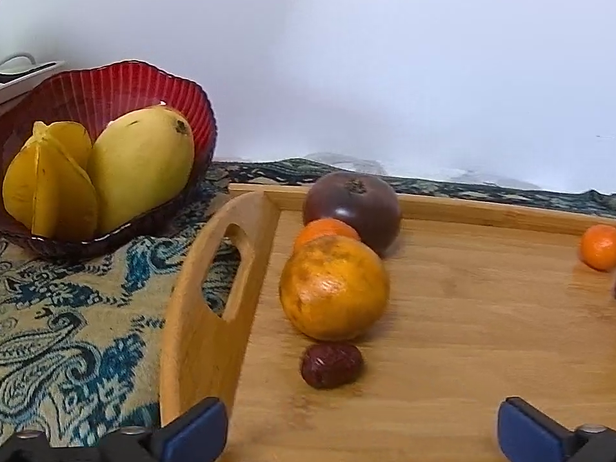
Please report the distance between the lens and the starfruit.
A) 0.263 m
B) 0.160 m
C) 0.097 m
-> A
Please report the distance between the lens and the red bowl.
A) 0.039 m
B) 0.180 m
C) 0.387 m
D) 0.084 m
-> C
Please report the distance between the lens and the wooden tray.
A) 0.241 m
B) 0.501 m
-> A
Please report the distance between the lens and the mango.
A) 0.300 m
B) 0.647 m
C) 0.950 m
D) 0.441 m
-> A
Please report the distance between the lens and the red date.
A) 0.212 m
B) 0.126 m
C) 0.075 m
D) 0.358 m
-> A
Please report the distance between the lens and the dark purple fruit.
A) 0.150 m
B) 0.076 m
C) 0.296 m
D) 0.038 m
-> C
Any idea how wide the red date is?
A) 0.051 m
B) 0.149 m
C) 0.029 m
D) 0.087 m
-> C
